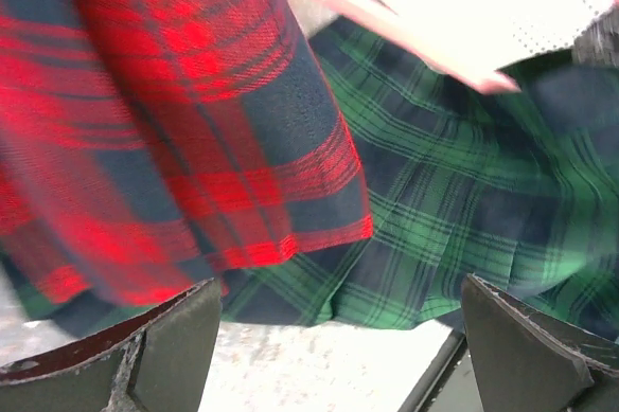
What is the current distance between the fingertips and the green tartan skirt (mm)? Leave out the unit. 230
